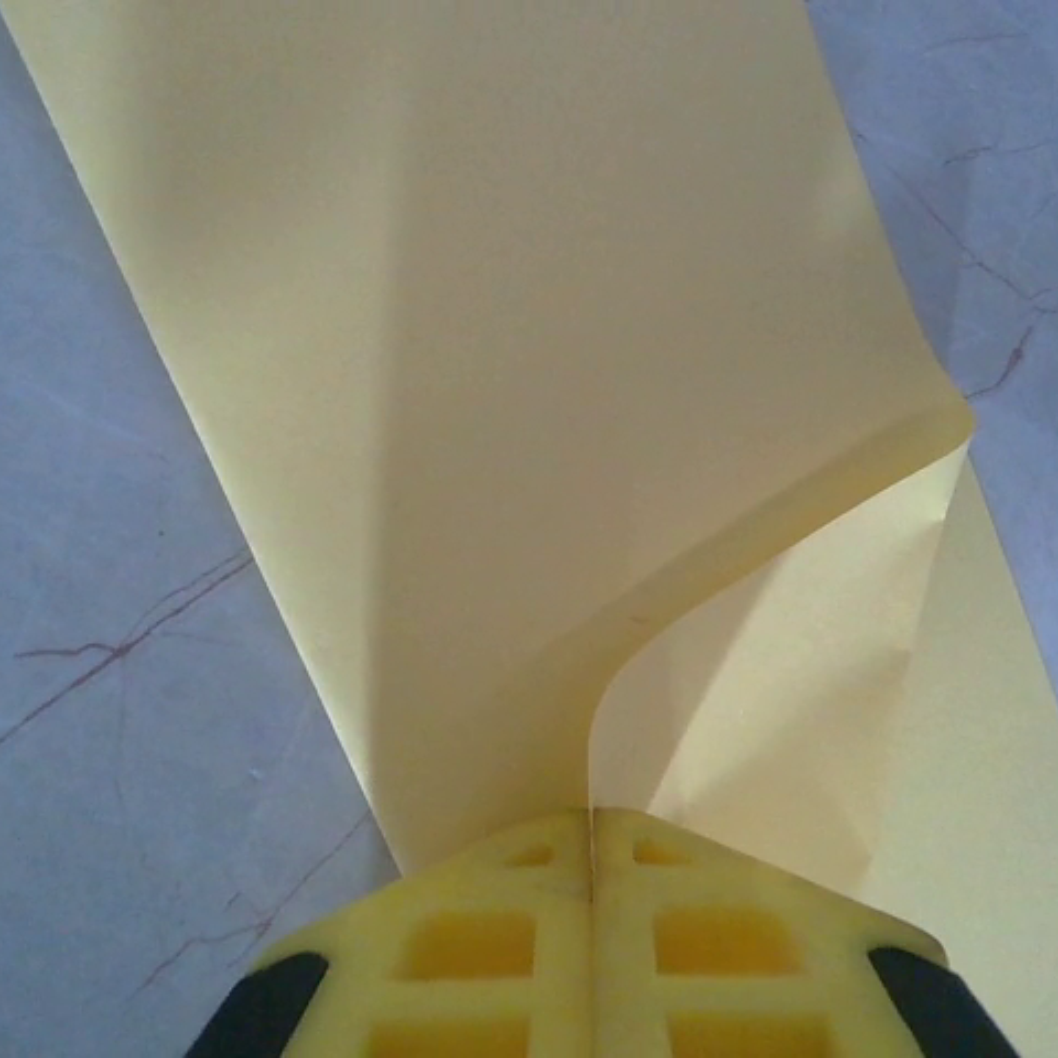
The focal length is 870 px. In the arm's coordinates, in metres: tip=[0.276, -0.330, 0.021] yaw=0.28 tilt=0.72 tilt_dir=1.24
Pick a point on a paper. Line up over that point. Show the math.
Paper: at (525, 309)
Going straight down, the gripper lands at: (580, 853)
Gap right in the image ≈ -0.008 m
Gap up in the image ≈ 0.059 m
Image right, in the arm's axes = (cos(yaw), sin(yaw)) = (cos(0.28), sin(0.28)) = (0.961, 0.276)
Image up, in the arm's axes = (-sin(yaw), cos(yaw)) = (-0.276, 0.961)
Move = gap right * image right + gap up * image up = -0.008 * (0.961, 0.276) + 0.059 * (-0.276, 0.961) = (-0.024, 0.054) m
Target = tip + move = (0.276, -0.330) + (-0.024, 0.054) = (0.252, -0.276) m
Length of the move = sqrt((-0.024)^2 + 0.054^2) = 0.059 m
Lined up to begin with (within 0.02 m)? 0.059 >= 0.02, so no
